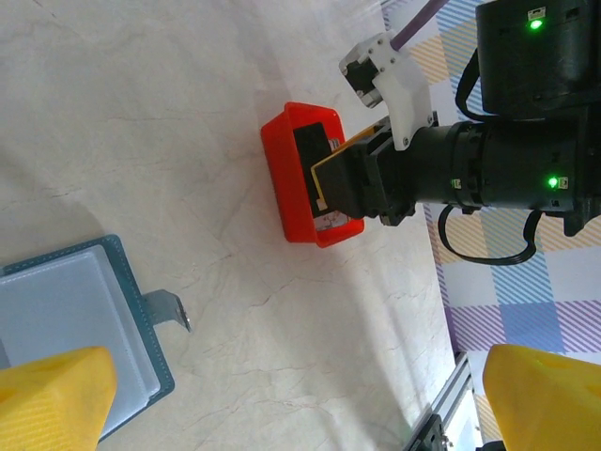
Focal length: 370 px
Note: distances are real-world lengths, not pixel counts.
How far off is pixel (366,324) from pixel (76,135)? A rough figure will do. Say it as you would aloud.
fourteen inches

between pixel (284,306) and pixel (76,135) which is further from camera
pixel (284,306)

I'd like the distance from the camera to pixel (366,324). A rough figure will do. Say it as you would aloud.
seventeen inches

